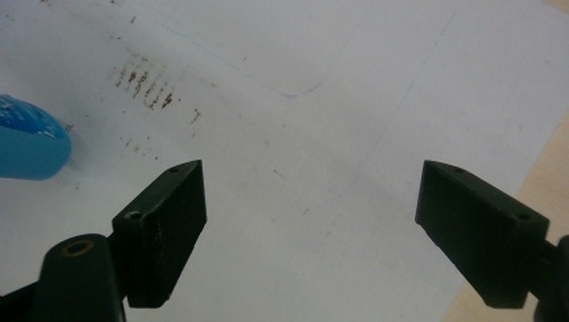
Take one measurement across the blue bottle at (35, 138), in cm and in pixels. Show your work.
Actual size ~ 5.6 cm
Endpoints: (35, 106), (35, 179)
Size in pixels = 179 - 106 = 73 px
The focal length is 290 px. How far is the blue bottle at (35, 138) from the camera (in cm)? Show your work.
Depth = focal length * actual size / size in pixels = 290 * 5.6 / 73 = 22.2 cm
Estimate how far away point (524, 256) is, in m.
0.066
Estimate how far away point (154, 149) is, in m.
0.275
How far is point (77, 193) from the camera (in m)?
0.276
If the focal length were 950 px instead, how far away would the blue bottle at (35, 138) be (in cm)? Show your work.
Depth = focal length * actual size / size in pixels = 950 * 5.6 / 73 = 72.9 cm
